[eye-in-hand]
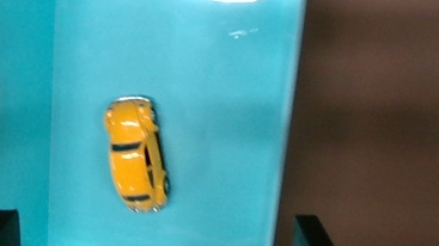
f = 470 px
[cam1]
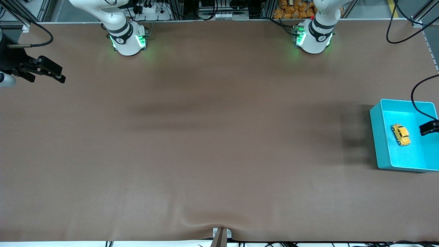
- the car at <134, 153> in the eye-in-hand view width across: 4.8 cm
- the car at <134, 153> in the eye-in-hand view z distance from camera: 42.1 cm
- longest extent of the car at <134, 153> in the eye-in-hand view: 10.9 cm
